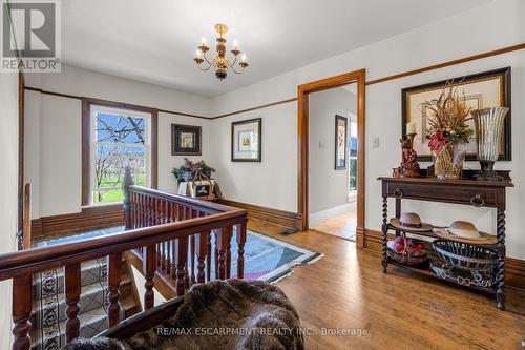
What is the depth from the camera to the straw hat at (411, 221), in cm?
224.8
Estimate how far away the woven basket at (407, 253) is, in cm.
225.4
